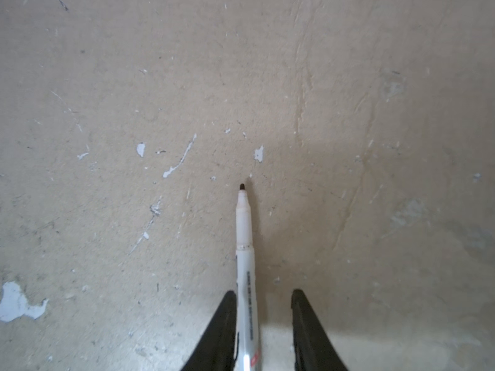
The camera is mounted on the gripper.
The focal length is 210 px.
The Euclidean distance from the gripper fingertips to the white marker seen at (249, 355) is 3.2 cm.
